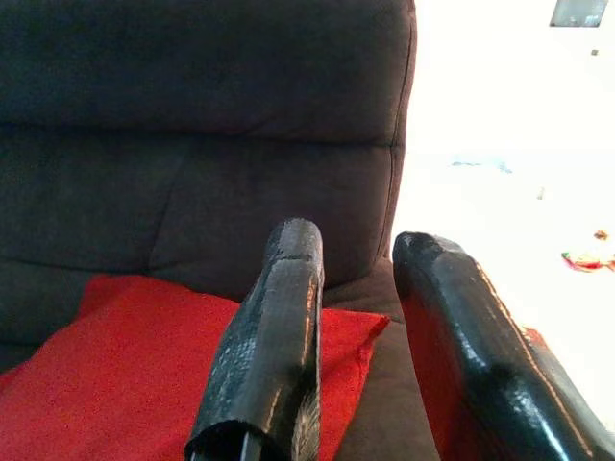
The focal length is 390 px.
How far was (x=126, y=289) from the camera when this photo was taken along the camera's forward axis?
17.58 inches

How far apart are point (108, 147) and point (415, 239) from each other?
0.49 m

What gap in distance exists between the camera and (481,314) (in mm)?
61

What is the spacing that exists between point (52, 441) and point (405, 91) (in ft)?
1.61

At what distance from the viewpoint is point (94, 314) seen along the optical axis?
1.361 feet

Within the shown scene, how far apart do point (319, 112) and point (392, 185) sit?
0.14 m

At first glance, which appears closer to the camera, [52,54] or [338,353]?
[338,353]

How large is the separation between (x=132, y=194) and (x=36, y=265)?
0.559 ft

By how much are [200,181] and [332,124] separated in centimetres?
17.5

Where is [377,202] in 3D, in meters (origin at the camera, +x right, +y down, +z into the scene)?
(0.089, -0.031, 0.505)

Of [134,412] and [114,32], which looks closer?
[134,412]

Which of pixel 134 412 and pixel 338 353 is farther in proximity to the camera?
pixel 338 353

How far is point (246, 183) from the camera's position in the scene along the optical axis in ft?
1.56

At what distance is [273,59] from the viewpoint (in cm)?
43.2

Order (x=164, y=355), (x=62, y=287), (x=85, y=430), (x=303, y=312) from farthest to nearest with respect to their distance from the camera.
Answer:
(x=62, y=287), (x=164, y=355), (x=85, y=430), (x=303, y=312)

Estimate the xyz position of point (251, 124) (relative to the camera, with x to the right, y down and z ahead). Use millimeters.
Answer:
(-69, -122, 465)

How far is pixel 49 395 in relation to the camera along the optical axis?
0.33 m

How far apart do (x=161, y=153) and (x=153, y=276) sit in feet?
0.51

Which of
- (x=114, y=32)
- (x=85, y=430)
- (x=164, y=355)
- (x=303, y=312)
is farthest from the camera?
(x=114, y=32)

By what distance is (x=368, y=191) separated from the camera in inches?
19.42

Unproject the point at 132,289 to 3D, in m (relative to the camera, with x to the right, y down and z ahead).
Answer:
(-0.202, 0.073, 0.444)

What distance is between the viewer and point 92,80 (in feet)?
1.49

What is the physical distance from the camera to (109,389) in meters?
0.32
